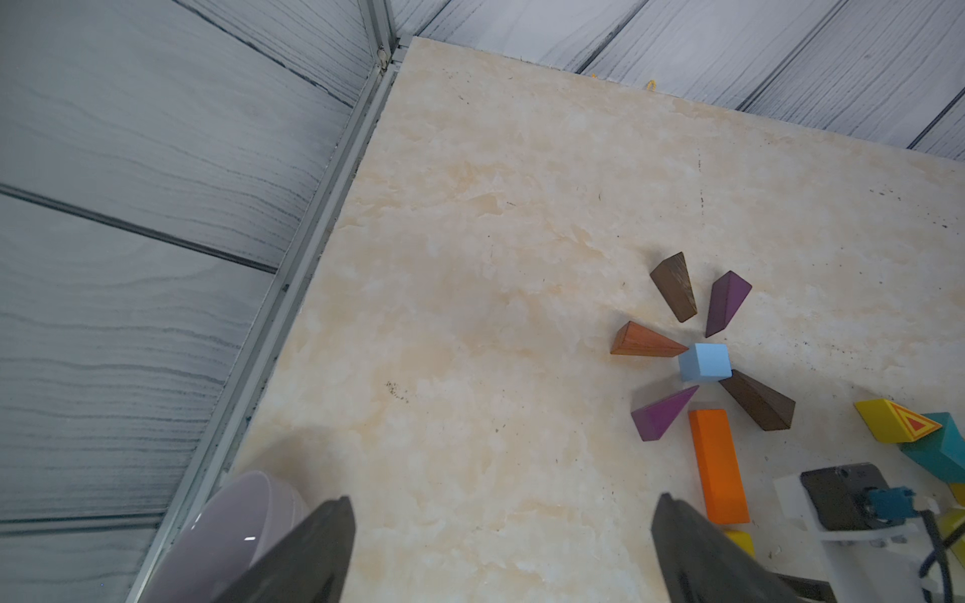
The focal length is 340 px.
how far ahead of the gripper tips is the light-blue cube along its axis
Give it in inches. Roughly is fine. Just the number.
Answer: 8
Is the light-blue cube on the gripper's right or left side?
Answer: right
